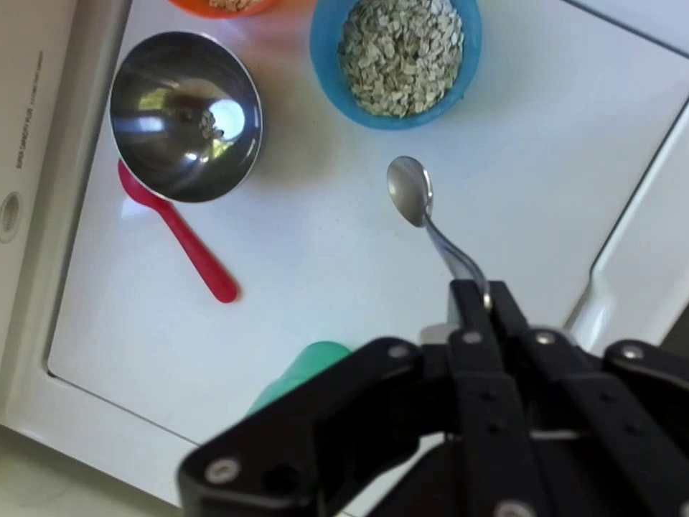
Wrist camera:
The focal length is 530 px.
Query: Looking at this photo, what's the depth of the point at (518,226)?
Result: 16.6 inches.
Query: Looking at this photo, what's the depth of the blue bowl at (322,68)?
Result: 15.2 inches.
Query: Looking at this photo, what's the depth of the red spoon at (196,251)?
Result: 18.7 inches.
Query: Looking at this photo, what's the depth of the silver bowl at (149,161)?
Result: 16.2 inches.
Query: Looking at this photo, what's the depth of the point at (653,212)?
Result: 15.6 inches.
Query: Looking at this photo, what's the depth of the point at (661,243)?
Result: 15.8 inches.
